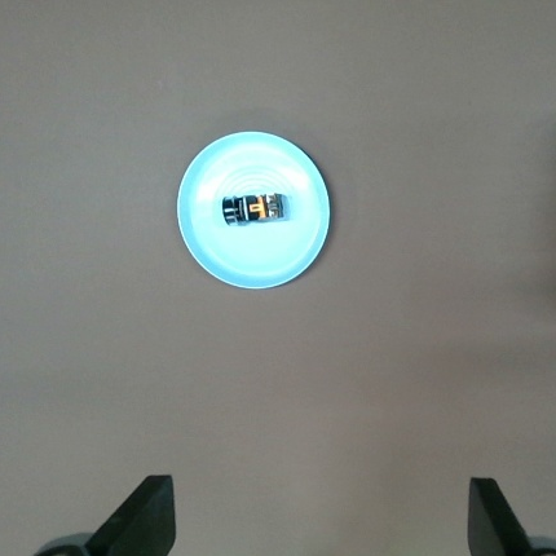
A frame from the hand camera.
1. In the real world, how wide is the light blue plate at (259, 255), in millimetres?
185
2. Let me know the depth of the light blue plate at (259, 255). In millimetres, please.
627
